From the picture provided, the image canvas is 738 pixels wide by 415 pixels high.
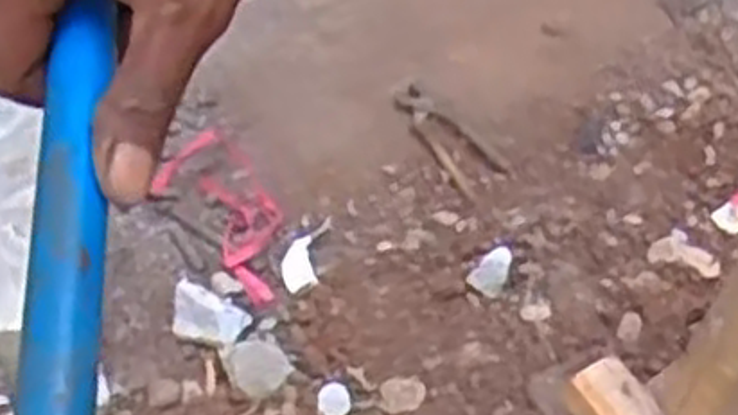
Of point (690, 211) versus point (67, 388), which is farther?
point (690, 211)

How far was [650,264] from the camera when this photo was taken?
1274 millimetres

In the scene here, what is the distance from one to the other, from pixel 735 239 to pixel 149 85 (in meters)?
1.031

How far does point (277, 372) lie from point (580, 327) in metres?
0.304

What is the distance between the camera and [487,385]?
119.1cm

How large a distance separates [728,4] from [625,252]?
47.1cm

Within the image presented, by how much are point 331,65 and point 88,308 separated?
116.8 cm

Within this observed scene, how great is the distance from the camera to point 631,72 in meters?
1.495

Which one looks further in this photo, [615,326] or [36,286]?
[615,326]

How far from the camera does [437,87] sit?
1501mm

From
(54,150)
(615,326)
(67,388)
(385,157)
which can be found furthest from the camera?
(385,157)

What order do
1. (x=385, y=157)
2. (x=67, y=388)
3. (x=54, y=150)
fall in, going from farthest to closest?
(x=385, y=157), (x=54, y=150), (x=67, y=388)

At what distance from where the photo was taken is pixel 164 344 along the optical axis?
1267 mm

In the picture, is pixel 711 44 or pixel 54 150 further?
pixel 711 44

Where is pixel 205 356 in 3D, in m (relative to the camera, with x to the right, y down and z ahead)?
(-0.162, 0.148, 1.240)

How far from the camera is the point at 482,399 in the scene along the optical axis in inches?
46.60

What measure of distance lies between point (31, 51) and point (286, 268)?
0.911 meters

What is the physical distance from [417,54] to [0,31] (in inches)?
46.03

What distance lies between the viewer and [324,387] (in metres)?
1.205

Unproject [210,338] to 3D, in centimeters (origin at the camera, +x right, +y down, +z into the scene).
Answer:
(-15.8, 13.1, 124.6)

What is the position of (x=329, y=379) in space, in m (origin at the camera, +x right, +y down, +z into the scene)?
(-0.038, 0.168, 1.217)

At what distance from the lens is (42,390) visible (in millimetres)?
338

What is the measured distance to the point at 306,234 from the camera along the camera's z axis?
1335 millimetres
